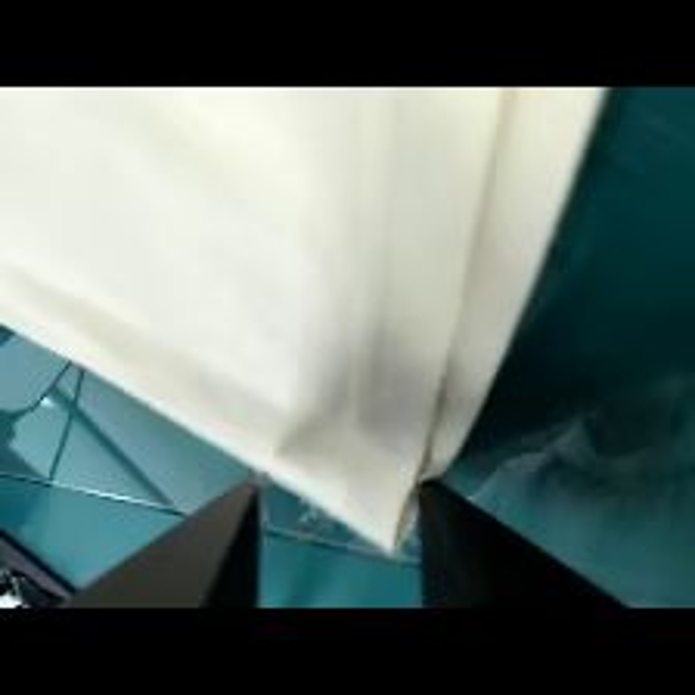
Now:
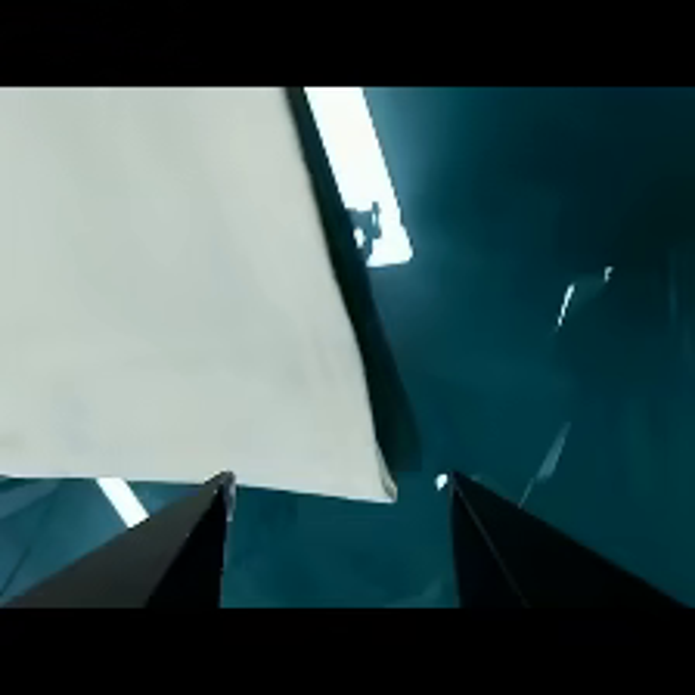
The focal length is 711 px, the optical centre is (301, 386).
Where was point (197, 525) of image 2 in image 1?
on the gripper
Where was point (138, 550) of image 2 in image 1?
on the gripper
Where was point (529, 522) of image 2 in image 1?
on the gripper
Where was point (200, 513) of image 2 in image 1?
on the gripper
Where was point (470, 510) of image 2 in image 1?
on the gripper
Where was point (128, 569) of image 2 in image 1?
on the gripper
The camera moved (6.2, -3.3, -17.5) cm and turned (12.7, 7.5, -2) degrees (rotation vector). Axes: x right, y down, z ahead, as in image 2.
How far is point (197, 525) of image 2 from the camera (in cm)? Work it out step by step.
In image 1: it moves with the camera, so can't triangulate
Depth ≈ 13.5 cm
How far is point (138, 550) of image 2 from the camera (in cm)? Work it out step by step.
In image 1: it moves with the camera, so can't triangulate
Depth ≈ 12.2 cm
